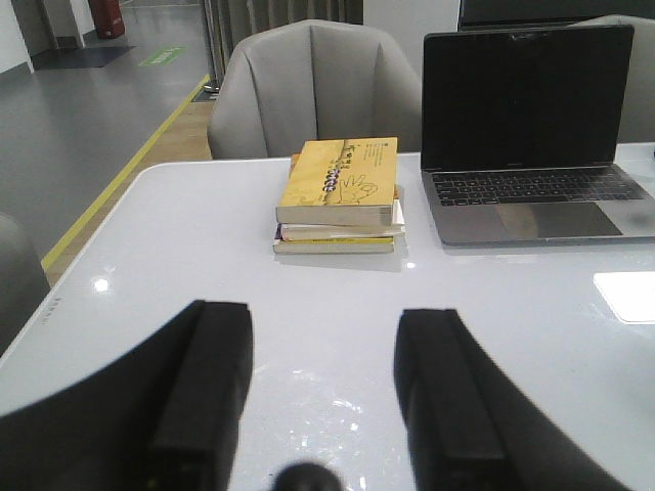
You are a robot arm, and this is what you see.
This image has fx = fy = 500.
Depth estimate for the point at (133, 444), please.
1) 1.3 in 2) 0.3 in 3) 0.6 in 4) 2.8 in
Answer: 4
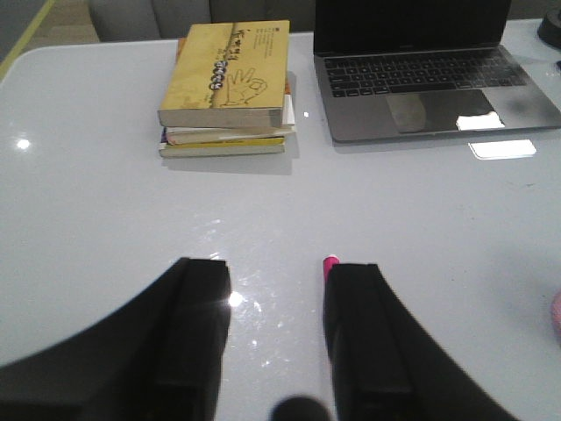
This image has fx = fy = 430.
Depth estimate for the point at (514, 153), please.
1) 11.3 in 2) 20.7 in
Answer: 2
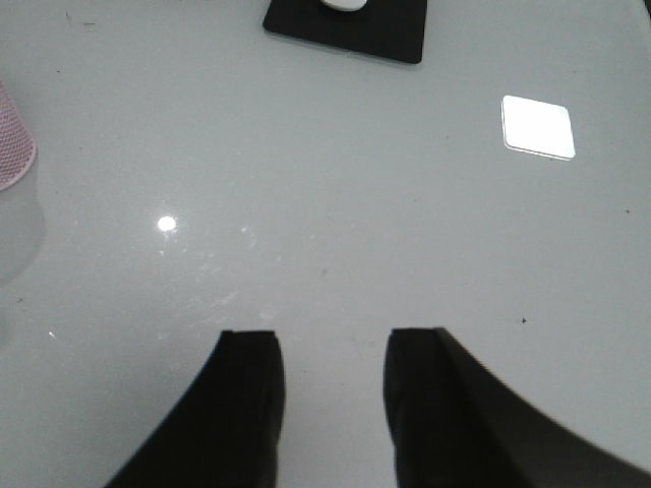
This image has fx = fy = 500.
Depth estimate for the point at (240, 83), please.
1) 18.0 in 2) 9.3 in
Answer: 1
